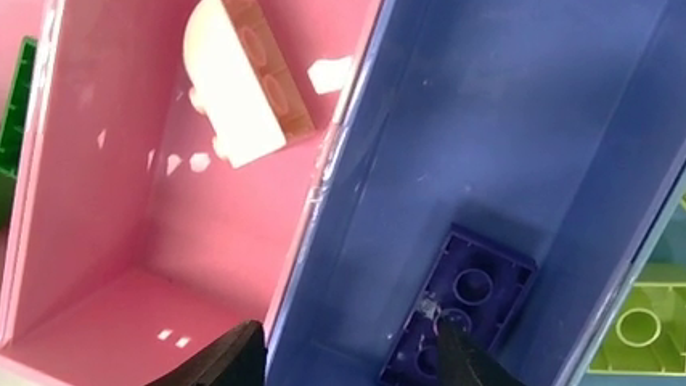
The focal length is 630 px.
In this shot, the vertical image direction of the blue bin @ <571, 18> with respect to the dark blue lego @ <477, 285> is up.
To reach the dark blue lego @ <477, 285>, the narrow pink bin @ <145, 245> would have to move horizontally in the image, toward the right.
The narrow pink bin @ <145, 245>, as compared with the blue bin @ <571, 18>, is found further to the left in the image.
